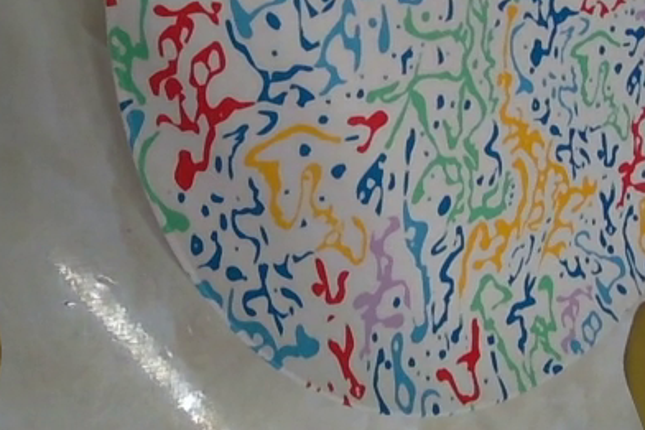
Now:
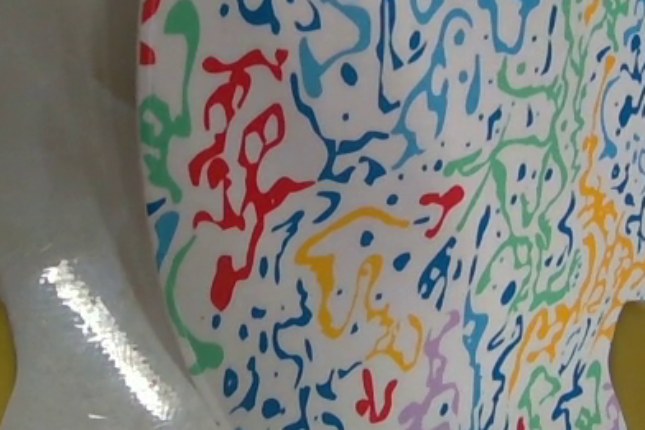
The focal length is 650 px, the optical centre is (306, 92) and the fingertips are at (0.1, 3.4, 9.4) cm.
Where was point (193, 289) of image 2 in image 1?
[160, 169]
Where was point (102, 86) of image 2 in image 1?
[88, 32]
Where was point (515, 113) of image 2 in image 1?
[425, 52]
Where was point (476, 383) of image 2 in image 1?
[425, 282]
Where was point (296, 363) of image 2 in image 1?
[254, 243]
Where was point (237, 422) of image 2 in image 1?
[204, 276]
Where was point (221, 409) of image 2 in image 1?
[189, 263]
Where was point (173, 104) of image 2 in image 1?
[133, 35]
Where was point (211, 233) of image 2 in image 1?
[172, 132]
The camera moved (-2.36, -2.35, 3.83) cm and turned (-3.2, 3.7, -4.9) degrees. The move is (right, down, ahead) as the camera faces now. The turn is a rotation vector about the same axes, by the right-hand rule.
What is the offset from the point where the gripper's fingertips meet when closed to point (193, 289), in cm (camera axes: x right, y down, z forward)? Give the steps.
Match in image 1: (160, 169)
Lens distortion: small
Without the rotation = (160, 169) rotated by (3.2, -3.7, 4.9) degrees = (111, 119)
Disparity in y = 119 - 289 = -170 px
Pixels from centre = 119 - 92 = 27 px
Depth = (focal length · move down - pixels from centre · move ahead) / disparity = (650 · (-2.35) - 27 · 3.83) / (-170) = (-1527.5 - 103.41) / (-170) = -1630.91 / (-170) = 9.6 cm
Right of the camera = (x - centre x) · depth / focal length = (193 - 306) · 9.6 / 650 = -1.7 cm
Down from the camera = (y - centre y) · depth / focal length = (289 - 92) · 9.6 / 650 = 2.9 cm
From the fingertips = (right, down, depth) - fingertips = (-1.7, 2.9, 9.6) - (0.1, 3.4, 9.4) = (-1.8, -0.5, 0.2) cm
Between the fingers? yes
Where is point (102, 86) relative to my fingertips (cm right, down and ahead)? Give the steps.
Match in image 1: (88, 32)
Lens distortion: small
Without the rotation = (88, 32) rotated by (3.2, -3.7, 4.9) degrees = (46, -28)
Disparity in y = -28 - 86 = -114 px
Pixels from centre = -28 - 92 = -120 px
Depth = (focal length · move down - pixels from centre · move ahead) / disparity = (650 · (-2.35) - (-120) · 3.83) / (-114) = (-1527.5 - (-459.6)) / (-114) = -1067.9 / (-114) = 9.4 cm
Right of the camera = (x - centre x) · depth / focal length = (102 - 306) · 9.4 / 650 = -3.0 cm
Down from the camera = (y - centre y) · depth / focal length = (86 - 92) · 9.4 / 650 = -0.1 cm
From the fingertips = (right, down, depth) - fingertips = (-3.0, -0.1, 9.4) - (0.1, 3.4, 9.4) = (-3.1, -3.5, 0.0) cm
Between the fingers? no
